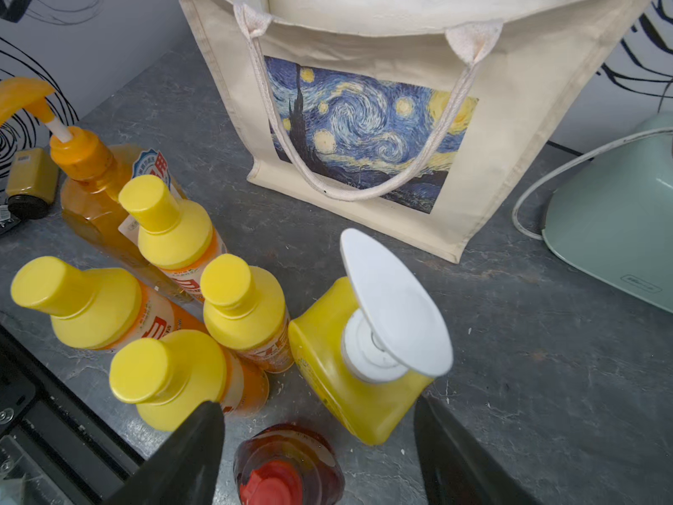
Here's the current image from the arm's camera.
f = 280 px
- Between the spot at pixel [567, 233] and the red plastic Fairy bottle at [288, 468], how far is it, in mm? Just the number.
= 435
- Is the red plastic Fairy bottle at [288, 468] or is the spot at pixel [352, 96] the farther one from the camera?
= spot at pixel [352, 96]
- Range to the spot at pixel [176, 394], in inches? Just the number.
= 5.7
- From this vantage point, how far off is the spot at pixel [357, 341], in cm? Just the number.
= 13.2
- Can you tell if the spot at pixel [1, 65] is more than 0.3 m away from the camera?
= Yes.
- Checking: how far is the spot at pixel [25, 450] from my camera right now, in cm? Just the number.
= 29.8
